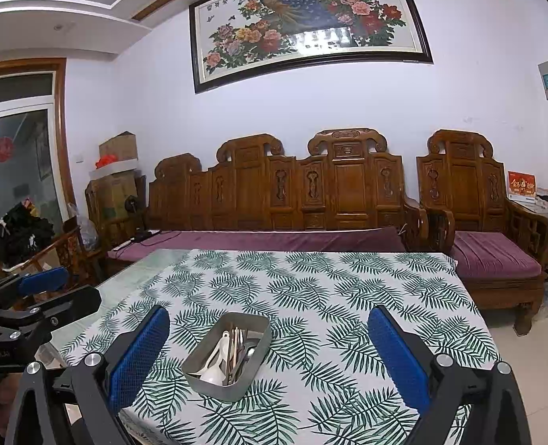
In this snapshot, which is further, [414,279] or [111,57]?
[111,57]

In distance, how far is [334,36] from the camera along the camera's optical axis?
1312 millimetres

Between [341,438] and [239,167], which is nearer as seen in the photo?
[341,438]

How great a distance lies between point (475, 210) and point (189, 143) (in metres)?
2.231

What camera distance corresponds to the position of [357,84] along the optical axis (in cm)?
138.4

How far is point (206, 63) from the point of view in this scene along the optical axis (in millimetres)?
1657

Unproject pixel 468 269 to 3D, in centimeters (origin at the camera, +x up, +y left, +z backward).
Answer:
(-18.3, -84.6, -80.2)

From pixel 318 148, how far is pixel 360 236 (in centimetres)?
64.0

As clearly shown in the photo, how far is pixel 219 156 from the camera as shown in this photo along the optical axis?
1825mm

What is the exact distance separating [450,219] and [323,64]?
1280 mm

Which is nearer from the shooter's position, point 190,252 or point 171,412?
point 171,412

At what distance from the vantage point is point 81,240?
3.873 feet

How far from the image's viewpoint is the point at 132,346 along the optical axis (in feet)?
0.253

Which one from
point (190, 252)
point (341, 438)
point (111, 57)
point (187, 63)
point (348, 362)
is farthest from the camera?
point (111, 57)

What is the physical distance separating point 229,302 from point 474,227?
155.2cm

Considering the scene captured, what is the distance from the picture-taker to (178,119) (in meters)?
1.899

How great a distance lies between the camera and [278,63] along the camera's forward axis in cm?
150.2

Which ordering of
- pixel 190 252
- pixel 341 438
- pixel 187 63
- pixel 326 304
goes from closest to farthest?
pixel 341 438
pixel 326 304
pixel 190 252
pixel 187 63

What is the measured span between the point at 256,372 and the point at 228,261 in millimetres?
601

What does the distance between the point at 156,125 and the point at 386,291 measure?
225.6 cm

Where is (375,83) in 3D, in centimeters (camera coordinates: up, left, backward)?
(93.6, -67.3, -133.9)

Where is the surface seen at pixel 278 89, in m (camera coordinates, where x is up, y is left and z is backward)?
(0.955, -0.034, -1.566)

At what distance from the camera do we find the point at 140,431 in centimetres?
29.9
